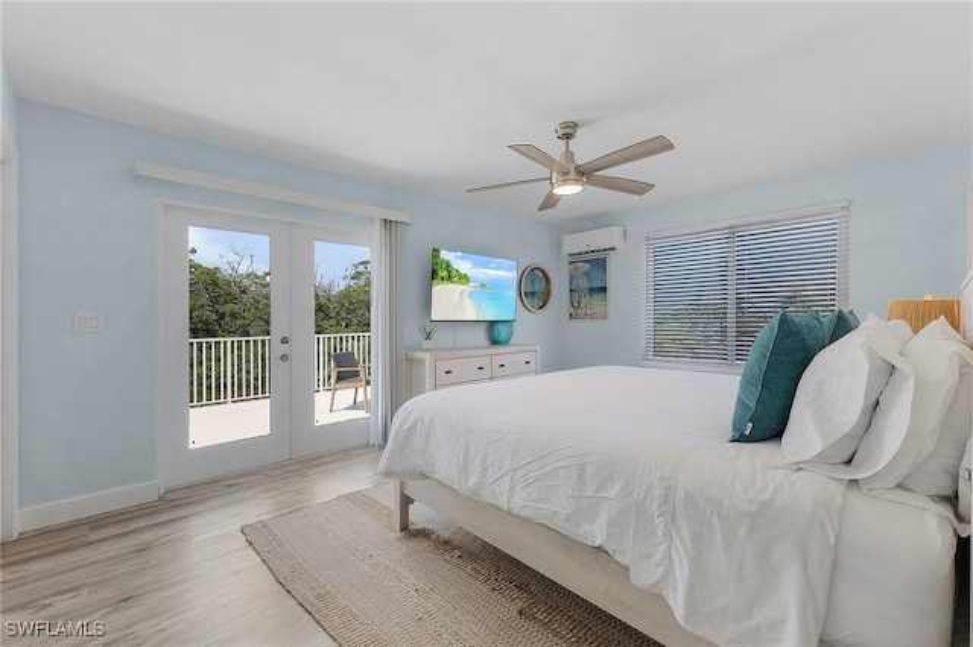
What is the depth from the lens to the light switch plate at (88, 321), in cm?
264.6
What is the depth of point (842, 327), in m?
1.523
